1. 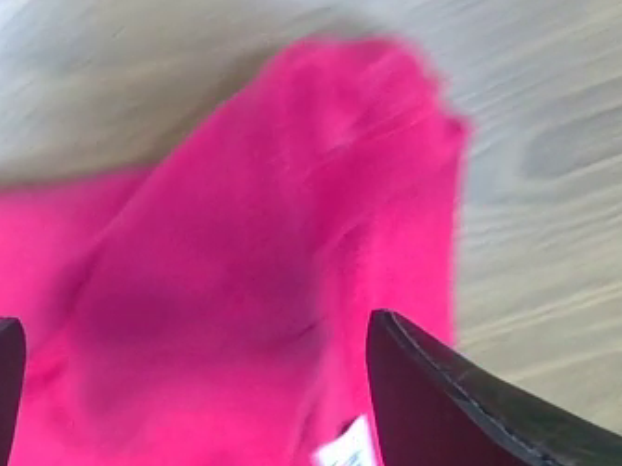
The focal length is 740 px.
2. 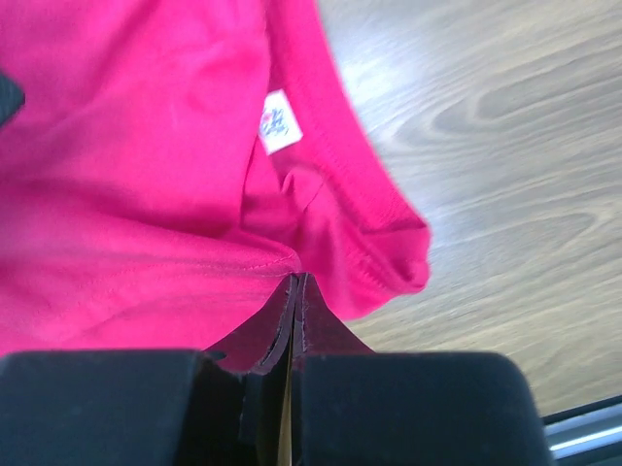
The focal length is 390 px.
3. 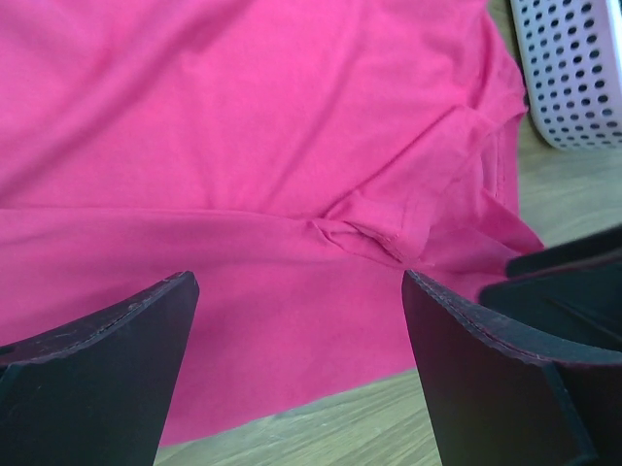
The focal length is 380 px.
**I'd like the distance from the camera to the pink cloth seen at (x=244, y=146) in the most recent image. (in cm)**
21 cm

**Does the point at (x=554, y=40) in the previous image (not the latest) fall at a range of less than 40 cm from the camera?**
Yes

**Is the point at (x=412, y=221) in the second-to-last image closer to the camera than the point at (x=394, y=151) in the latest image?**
Yes

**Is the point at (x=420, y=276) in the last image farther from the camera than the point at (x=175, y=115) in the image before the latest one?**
No

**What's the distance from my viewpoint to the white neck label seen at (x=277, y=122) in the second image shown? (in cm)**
19 cm

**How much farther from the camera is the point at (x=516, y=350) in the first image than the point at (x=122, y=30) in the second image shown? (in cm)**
5 cm

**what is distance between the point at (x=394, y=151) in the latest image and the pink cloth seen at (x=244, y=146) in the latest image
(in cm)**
11 cm

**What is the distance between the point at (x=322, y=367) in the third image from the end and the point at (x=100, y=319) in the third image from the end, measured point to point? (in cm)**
6 cm

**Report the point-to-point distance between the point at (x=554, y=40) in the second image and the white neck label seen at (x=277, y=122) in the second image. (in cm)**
14 cm

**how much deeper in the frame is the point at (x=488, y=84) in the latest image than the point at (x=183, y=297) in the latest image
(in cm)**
17 cm

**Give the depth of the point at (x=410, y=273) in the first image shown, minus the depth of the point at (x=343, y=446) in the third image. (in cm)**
-4 cm

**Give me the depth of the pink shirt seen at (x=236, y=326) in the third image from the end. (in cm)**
19 cm

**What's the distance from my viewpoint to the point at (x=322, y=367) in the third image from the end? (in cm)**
20 cm

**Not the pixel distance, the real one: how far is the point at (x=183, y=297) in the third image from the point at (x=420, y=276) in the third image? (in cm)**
9 cm

